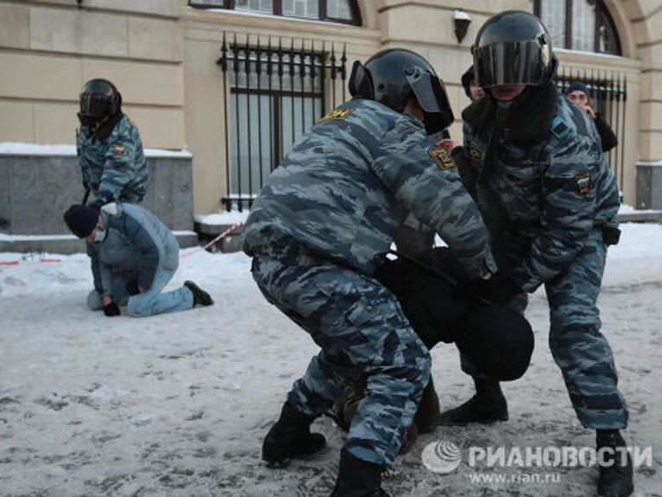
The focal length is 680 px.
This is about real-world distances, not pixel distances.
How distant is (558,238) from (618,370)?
1.53 meters

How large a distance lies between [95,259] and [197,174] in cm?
358

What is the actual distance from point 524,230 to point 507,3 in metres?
9.16

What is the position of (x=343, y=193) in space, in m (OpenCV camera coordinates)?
(0.04, -0.17, 2.14)

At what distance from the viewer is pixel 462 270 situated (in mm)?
2414

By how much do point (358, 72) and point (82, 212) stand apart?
3.32 metres

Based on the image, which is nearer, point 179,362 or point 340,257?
point 340,257

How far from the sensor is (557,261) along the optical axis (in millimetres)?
2437

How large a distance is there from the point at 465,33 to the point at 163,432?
8.79 metres

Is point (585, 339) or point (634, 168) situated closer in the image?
point (585, 339)

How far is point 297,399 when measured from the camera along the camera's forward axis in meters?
2.52

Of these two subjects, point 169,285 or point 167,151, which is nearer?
point 169,285

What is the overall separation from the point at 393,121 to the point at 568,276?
2.91ft

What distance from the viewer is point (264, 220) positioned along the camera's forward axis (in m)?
2.22

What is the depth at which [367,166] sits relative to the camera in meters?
2.15

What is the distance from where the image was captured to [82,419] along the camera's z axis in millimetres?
2983

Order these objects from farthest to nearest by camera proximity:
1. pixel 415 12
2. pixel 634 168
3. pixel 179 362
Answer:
pixel 634 168 → pixel 415 12 → pixel 179 362

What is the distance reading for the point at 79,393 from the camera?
10.9 ft

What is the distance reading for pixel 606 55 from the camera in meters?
12.4

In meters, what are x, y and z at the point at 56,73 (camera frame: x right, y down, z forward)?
(-3.14, -2.00, 7.78)

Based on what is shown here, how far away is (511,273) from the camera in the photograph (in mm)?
2570

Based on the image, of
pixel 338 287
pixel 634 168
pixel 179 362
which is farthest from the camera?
pixel 634 168

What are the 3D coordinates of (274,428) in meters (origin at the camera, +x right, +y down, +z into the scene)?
(-0.21, 0.67, 2.51)
